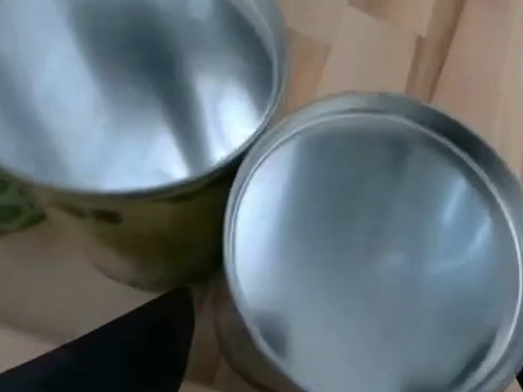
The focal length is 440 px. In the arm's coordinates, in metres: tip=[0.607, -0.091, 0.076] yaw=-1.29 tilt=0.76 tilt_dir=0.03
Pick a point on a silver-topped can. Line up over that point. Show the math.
Silver-topped can: pixel (382, 253)
Spot straight below the gripper: (352, 301)
Error right in the image ≈ -0.001 m
Error up in the image ≈ 0.006 m
Image right, in the arm's axes = (cos(yaw), sin(yaw)) = (cos(-1.29), sin(-1.29)) = (0.277, -0.961)
Image up, in the arm's axes = (-sin(yaw), cos(yaw)) = (0.961, 0.277)
Move = error right · image right + error up · image up = -0.001 · (0.277, -0.961) + 0.006 · (0.961, 0.277) = (0.005, 0.003) m
Target = tip + move = (0.607, -0.091) + (0.005, 0.003) = (0.612, -0.088) m
Length of the move = √(0.005² + 0.003²) = 0.006 m
Lined up before moving (within 0.02 m)? 0.006 < 0.02, so yes
